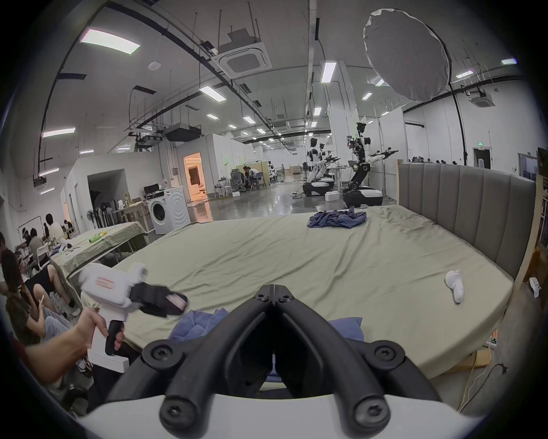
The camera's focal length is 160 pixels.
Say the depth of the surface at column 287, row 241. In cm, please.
79.0cm

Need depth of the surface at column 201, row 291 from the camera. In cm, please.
47.7cm

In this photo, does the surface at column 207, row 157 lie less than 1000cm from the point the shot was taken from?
yes

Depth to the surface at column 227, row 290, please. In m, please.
0.480m

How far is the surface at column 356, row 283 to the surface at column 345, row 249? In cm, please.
22.0cm

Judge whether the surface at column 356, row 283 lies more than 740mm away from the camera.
no

